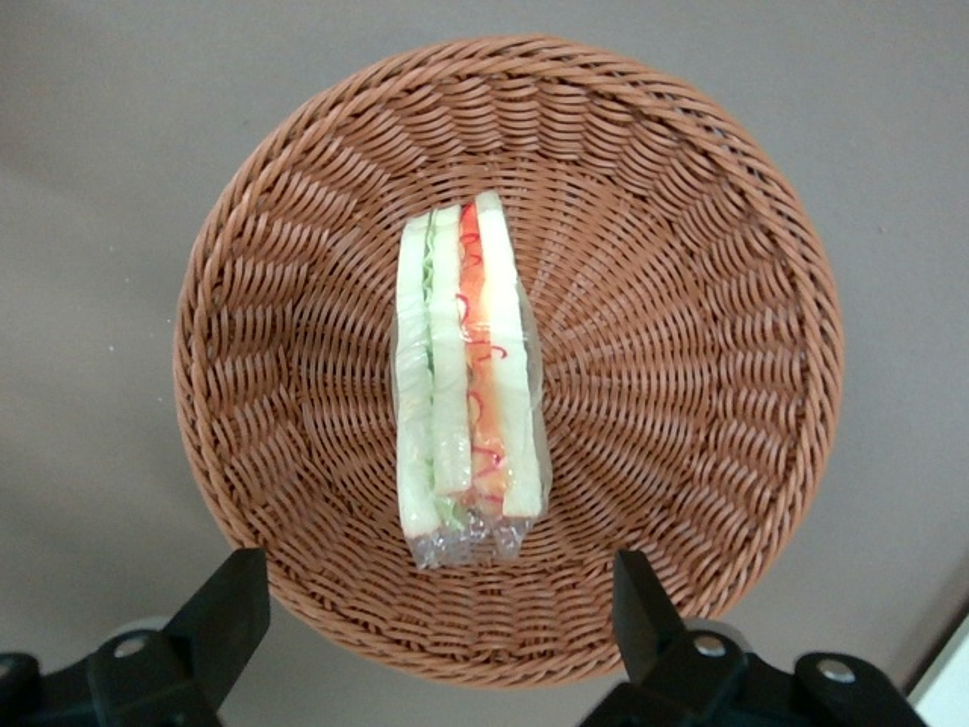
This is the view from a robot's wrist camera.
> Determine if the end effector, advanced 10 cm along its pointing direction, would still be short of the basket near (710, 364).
yes
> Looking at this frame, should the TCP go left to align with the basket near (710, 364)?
no
